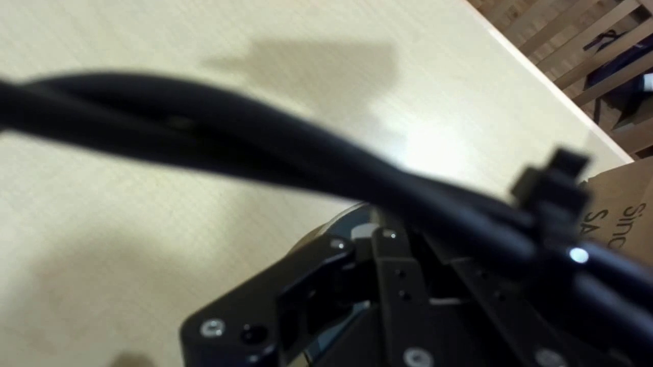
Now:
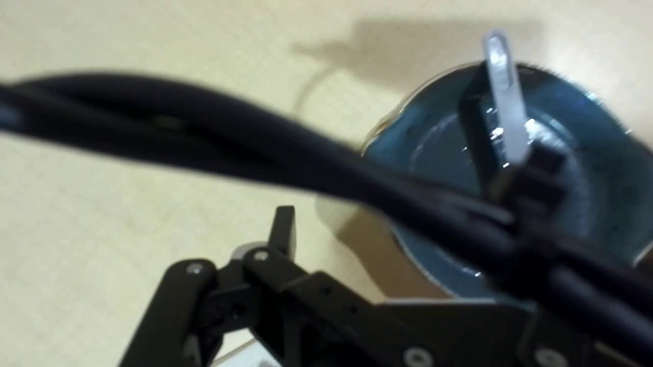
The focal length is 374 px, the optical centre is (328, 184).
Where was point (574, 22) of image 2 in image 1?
[443, 165]
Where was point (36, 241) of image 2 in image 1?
out of view
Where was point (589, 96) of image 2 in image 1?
hidden
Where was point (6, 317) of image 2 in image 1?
out of view
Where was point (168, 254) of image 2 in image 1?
out of view
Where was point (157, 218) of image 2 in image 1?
[69, 334]
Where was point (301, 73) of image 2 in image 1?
[229, 190]
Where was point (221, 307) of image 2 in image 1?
on the gripper
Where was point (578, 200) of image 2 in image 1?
hidden
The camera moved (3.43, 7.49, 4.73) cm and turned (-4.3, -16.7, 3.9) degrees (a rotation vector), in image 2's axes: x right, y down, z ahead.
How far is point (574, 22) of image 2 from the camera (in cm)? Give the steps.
Match in image 1: (443, 165)
Lens distortion: small
Corrected for the turn = (443, 165) rotated by (4.3, 16.7, -3.9) degrees = (577, 118)
Parallax in y = 118 - 22 = 96 px
Pixels from centre = 118 - 184 = -66 px
Depth = (focal length × move down - pixels from centre × move ahead) / parallax = (374 × 7.49 - (-66) × 4.73) / 96 = (2801.26 - (-312.18)) / 96 = 3113.44 / 96 = 32.4 cm
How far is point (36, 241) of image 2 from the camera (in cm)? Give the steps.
Match in image 1: out of view, so can't triangulate
Depth by eye ≈ 28.6 cm
